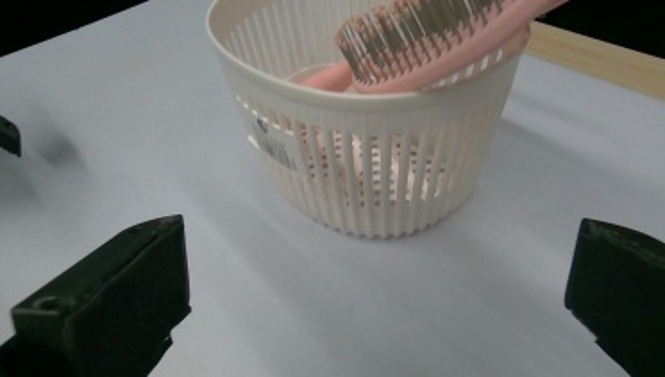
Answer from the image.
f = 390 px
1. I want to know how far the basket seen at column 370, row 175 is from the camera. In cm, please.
Around 17.7 cm.
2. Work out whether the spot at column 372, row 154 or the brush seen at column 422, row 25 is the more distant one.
the spot at column 372, row 154
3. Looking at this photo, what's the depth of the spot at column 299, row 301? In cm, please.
Approximately 20.0 cm.
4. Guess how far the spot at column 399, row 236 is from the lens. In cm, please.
Looks like 21.8 cm.
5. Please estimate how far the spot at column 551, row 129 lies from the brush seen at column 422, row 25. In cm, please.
17.3 cm or so.
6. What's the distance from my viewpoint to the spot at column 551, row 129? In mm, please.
Roughly 263 mm.
